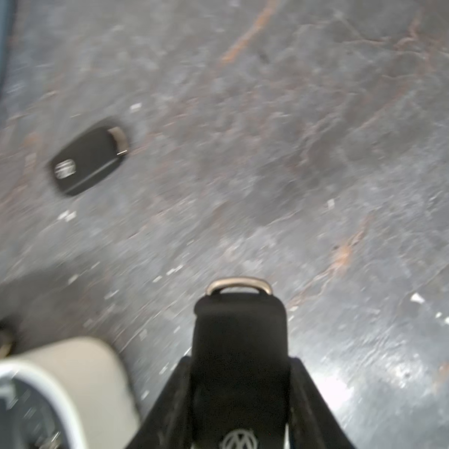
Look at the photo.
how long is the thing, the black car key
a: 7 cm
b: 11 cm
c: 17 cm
a
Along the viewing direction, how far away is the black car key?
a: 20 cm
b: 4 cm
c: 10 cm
a
